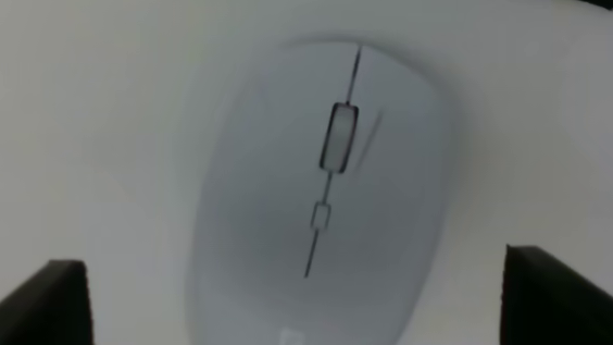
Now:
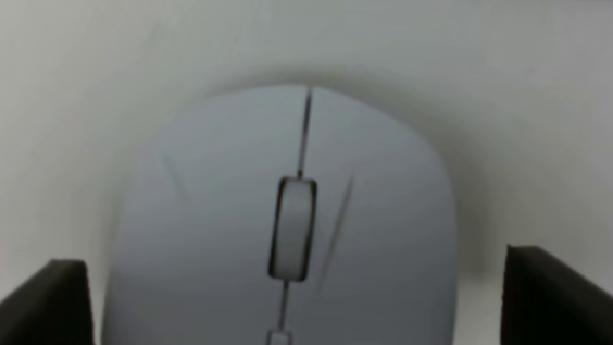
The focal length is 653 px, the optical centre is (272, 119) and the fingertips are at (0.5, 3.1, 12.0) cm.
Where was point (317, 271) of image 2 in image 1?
[352, 168]
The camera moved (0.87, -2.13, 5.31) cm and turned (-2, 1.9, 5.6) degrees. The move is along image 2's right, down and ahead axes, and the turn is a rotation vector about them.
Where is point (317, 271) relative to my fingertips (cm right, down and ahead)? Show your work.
In image 1: (352, 168)
Lens distortion: small
With the camera's turn undone = (352, 168) rotated by (2, -1.9, -5.6) degrees = (333, 138)
Parallax in y = 138 - 271 = -133 px
Pixels from centre = 138 - 119 = 19 px
Depth = (focal length · move down - pixels from centre · move ahead) / parallax = (653 · (-2.13) - 19 · 5.31) / (-133) = (-1390.89 - 100.89) / (-133) = -1491.78 / (-133) = 11.2 cm
Right of the camera = (x - centre x) · depth / focal length = (317 - 272) · 11.2 / 653 = 0.8 cm
Down from the camera = (y - centre y) · depth / focal length = (271 - 119) · 11.2 / 653 = 2.6 cm
From the fingertips = (right, down, depth) - fingertips = (0.8, 2.6, 11.2) - (0.5, 3.1, 12.0) = (0.3, -0.5, -0.8) cm
Between the fingers? yes
